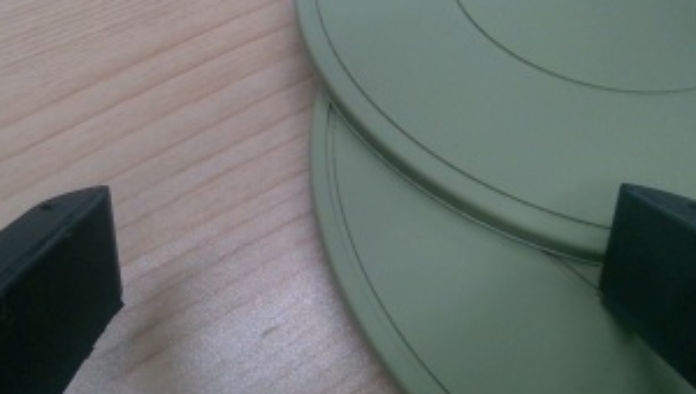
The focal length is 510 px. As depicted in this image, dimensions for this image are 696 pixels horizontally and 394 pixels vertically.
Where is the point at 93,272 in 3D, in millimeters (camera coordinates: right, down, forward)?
(-40, 12, 76)

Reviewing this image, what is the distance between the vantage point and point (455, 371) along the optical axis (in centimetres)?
8.8

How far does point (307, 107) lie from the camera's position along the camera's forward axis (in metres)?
0.133

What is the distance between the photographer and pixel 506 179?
100mm

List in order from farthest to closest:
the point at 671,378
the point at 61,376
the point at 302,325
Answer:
1. the point at 302,325
2. the point at 671,378
3. the point at 61,376

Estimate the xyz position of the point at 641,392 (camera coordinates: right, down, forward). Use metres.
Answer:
(0.048, 0.032, 0.088)

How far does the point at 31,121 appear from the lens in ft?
0.416

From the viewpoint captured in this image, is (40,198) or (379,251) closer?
(379,251)

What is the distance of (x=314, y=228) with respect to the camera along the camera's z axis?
0.390ft

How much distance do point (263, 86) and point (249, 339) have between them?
2.63 inches

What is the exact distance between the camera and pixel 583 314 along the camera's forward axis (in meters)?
0.093

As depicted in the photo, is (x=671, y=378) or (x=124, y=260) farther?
(x=124, y=260)

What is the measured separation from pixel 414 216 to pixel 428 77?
0.032 metres

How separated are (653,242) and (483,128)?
0.037m

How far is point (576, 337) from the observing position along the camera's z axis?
0.300ft

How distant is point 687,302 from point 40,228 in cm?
9.2

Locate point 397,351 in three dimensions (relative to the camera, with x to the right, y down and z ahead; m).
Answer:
(0.008, 0.026, 0.089)

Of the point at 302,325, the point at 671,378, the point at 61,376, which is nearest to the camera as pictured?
the point at 61,376

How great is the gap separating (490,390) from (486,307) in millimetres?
14

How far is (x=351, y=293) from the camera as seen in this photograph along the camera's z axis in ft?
0.307

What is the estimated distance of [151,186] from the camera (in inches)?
4.76

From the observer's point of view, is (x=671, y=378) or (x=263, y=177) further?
(x=263, y=177)

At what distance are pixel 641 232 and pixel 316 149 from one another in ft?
0.198
